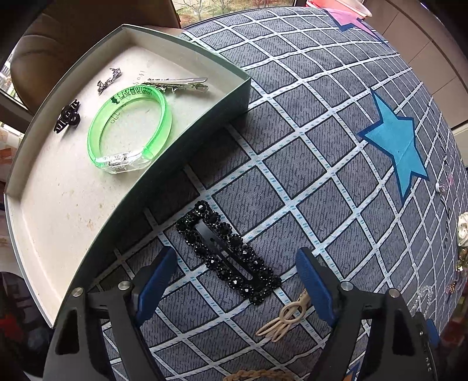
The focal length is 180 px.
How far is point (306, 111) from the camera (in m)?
0.131
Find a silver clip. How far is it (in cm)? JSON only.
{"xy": [189, 83], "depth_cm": 11.7}
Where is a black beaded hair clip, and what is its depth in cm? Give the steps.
Position in the image: (202, 228)
Edge pixels: (211, 270), (242, 240)
Apparent span = sqrt((242 - 211)^2 + (270 - 240)^2) = 43 px
True span ≈ 3.0 cm
Depth = focal length * true span / apparent span = 180 * 3.0 / 43 = 12.6 cm
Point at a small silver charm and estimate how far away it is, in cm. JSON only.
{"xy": [116, 72], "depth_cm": 12.4}
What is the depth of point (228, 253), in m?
0.117
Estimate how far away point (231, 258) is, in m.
0.117
